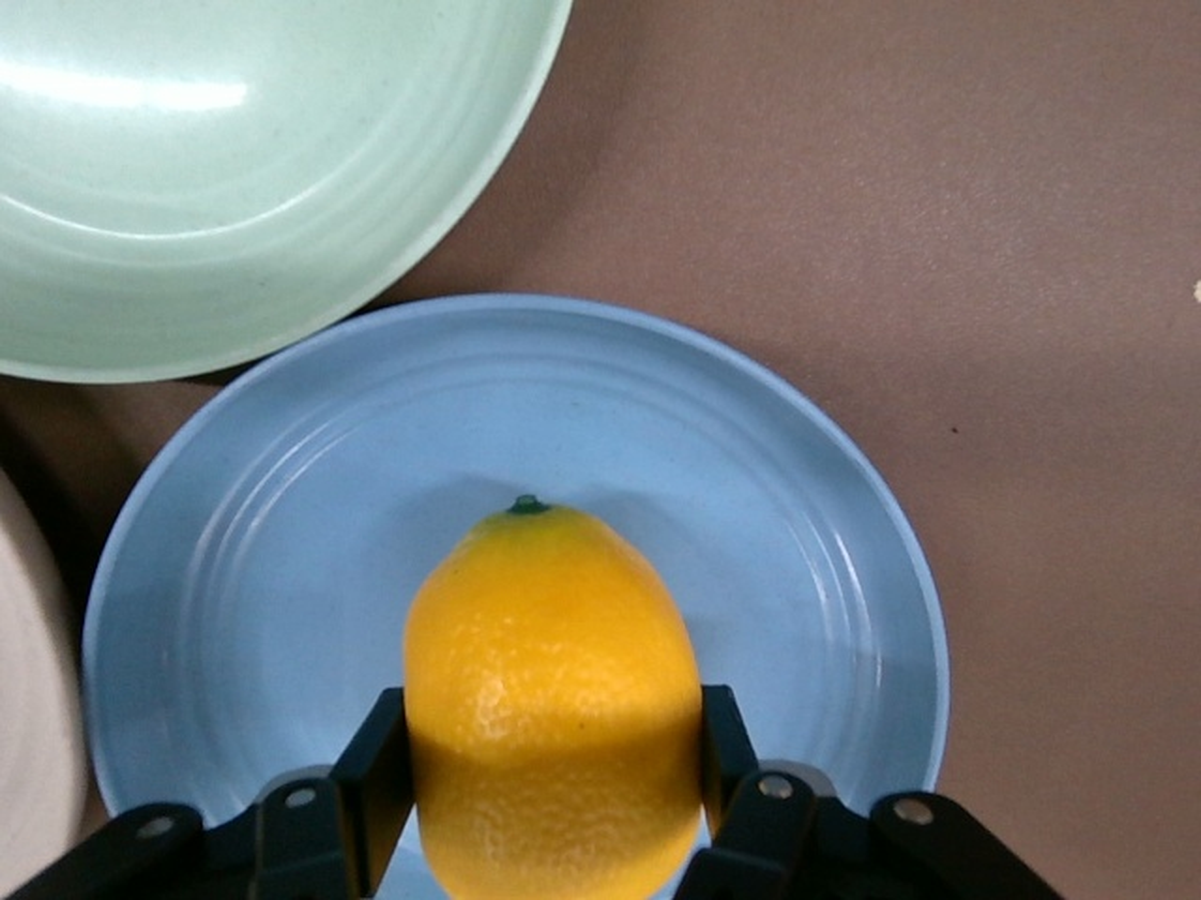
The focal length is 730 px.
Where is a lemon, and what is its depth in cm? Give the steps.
Location: (552, 679)
Endpoints: (406, 697), (699, 697)
Span in pixels = 699 - 406 = 293 px
Actual span: about 5.6 cm
Distance = focal length * actual span / span in pixels = 730 * 5.6 / 293 = 14.0 cm
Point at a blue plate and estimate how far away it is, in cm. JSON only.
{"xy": [276, 539], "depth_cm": 17.2}
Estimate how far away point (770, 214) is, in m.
0.165
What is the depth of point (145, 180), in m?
0.158
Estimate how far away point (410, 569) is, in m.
0.178
